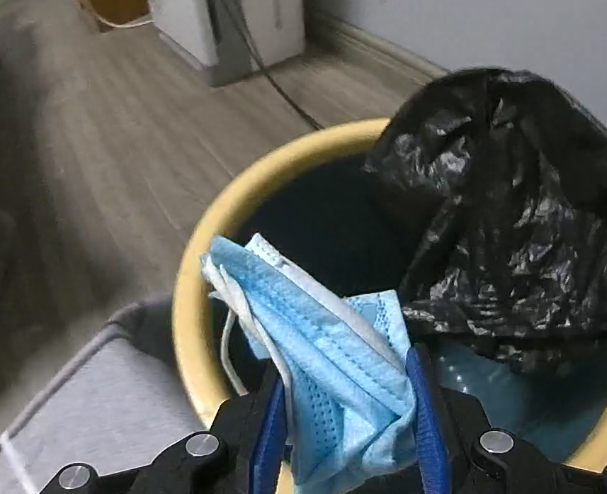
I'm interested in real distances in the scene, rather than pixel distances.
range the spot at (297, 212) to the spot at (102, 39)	47.7in
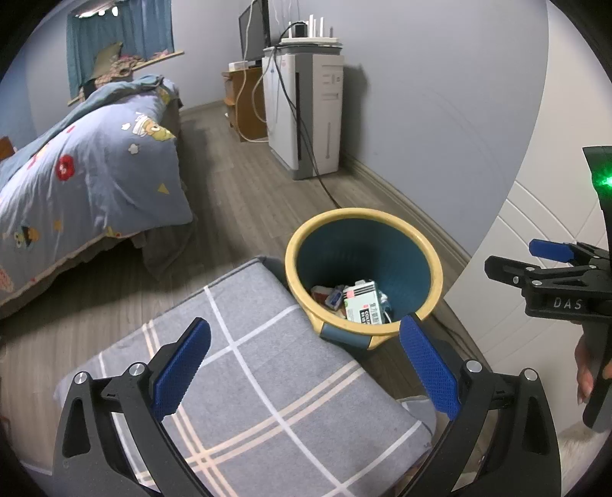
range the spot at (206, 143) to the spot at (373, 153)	46.8in
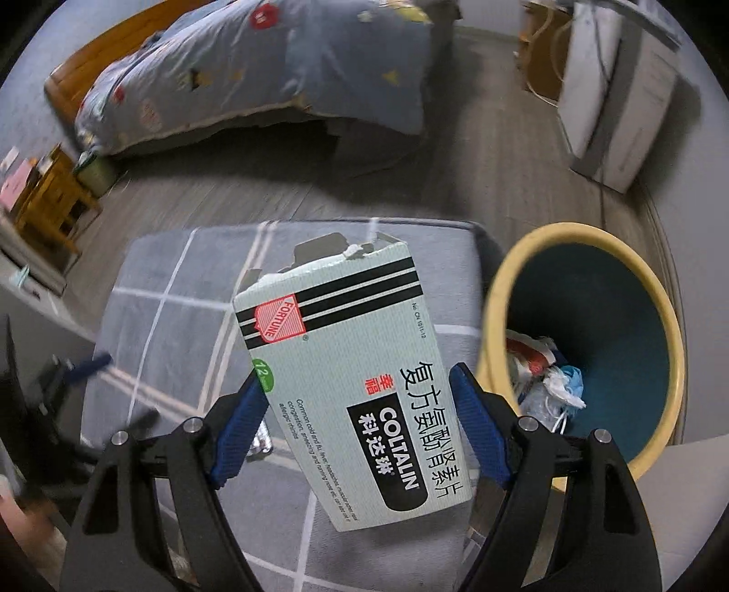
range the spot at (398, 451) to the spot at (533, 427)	2.2in
